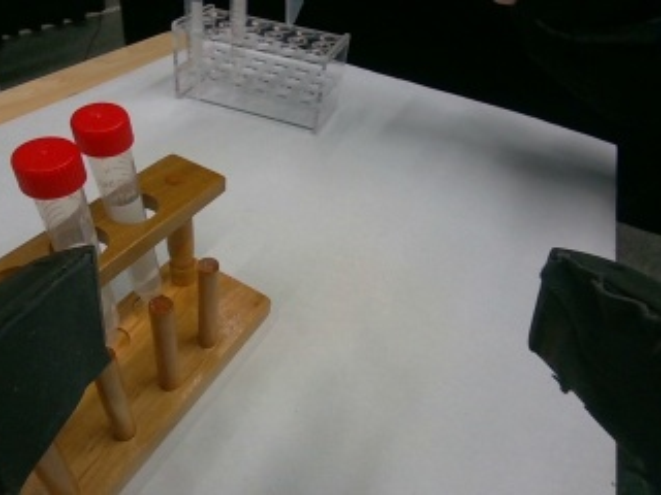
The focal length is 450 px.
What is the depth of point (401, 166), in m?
0.406
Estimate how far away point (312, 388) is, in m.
0.236
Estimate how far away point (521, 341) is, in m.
0.269
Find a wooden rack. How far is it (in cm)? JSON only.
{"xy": [182, 186], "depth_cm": 21.3}
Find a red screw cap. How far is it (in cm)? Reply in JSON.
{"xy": [100, 118], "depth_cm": 16.1}
